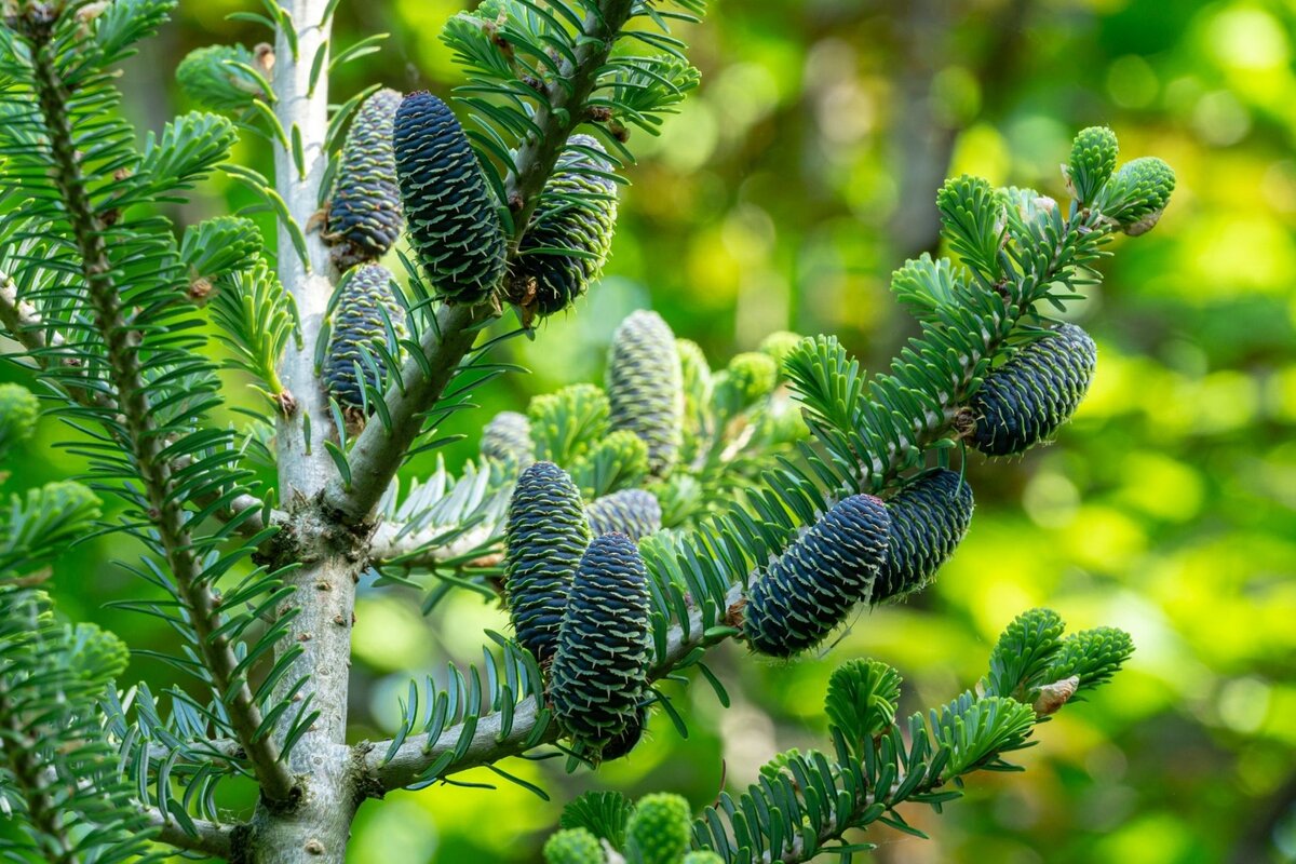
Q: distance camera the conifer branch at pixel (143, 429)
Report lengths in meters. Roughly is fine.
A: Roughly 0.37 m from the viewpoint.
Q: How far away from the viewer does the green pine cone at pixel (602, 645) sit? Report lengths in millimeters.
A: That's 372 mm.
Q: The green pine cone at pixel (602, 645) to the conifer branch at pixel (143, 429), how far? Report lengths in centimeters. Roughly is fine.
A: Looks like 11 cm.
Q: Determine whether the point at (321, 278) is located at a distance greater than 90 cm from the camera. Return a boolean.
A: False
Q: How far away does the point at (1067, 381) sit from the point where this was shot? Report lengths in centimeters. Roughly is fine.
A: Estimated at 40 cm.
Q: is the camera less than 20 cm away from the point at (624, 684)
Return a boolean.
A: False
